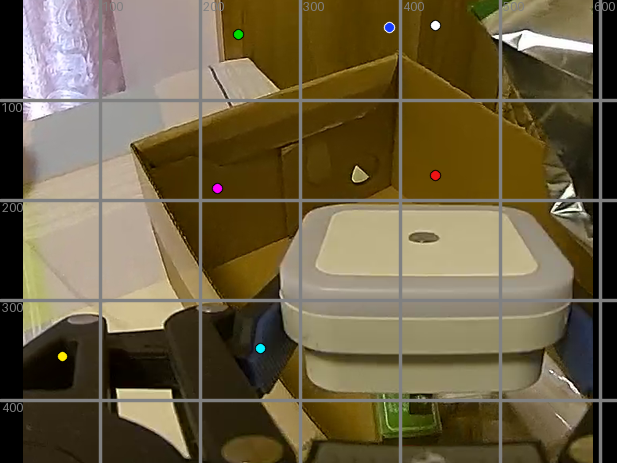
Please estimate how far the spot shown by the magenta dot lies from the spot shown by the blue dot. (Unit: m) roughly 0.484 m
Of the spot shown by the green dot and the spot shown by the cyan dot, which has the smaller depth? the spot shown by the cyan dot
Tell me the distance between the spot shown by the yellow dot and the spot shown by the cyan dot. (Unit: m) roughly 0.038 m
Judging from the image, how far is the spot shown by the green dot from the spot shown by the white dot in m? roughly 0.318 m
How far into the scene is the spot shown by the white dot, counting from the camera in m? roughly 0.820 m
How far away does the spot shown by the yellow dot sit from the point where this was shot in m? roughly 0.093 m
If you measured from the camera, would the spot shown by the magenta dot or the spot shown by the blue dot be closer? the spot shown by the magenta dot
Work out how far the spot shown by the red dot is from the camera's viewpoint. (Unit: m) roughly 0.448 m
